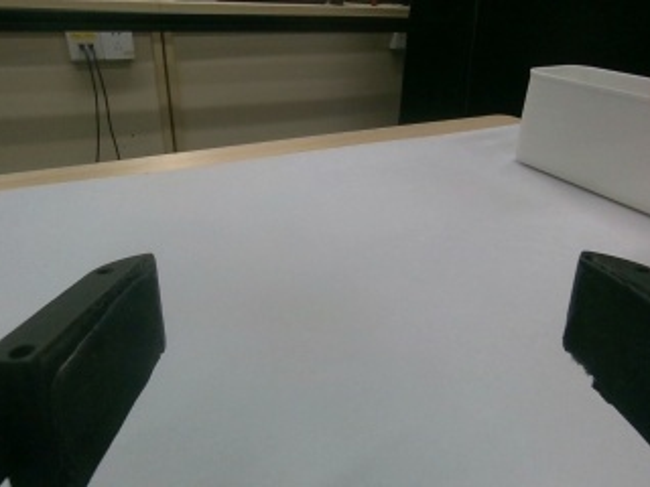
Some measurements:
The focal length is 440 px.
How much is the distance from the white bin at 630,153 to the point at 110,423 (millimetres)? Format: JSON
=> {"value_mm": 441}
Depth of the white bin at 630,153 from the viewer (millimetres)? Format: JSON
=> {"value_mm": 379}
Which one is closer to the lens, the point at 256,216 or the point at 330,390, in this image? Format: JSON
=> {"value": "point at 330,390"}
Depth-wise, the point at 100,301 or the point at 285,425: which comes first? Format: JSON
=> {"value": "point at 100,301"}
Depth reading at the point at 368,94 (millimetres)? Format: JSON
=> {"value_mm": 1809}
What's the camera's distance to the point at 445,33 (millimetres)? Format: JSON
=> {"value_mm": 1333}
